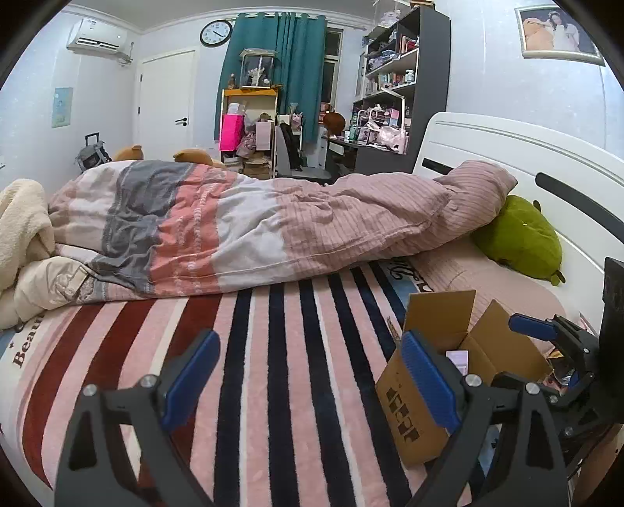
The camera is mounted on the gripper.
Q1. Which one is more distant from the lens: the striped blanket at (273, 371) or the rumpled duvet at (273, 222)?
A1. It's the rumpled duvet.

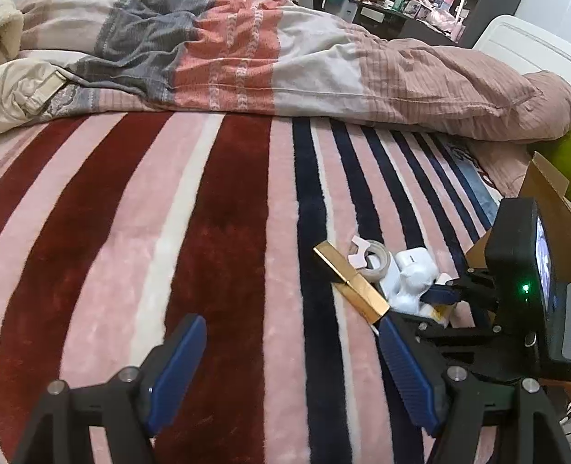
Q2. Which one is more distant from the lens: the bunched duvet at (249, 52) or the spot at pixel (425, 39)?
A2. It's the spot at pixel (425, 39).

